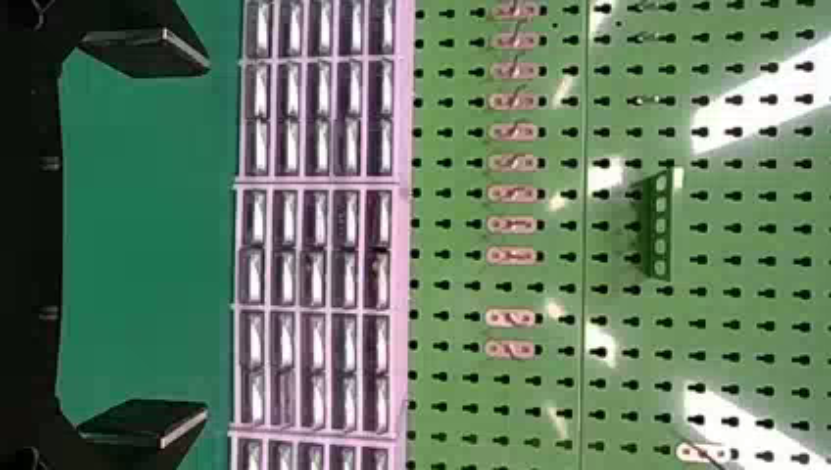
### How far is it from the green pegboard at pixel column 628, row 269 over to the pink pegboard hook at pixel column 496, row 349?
241 mm

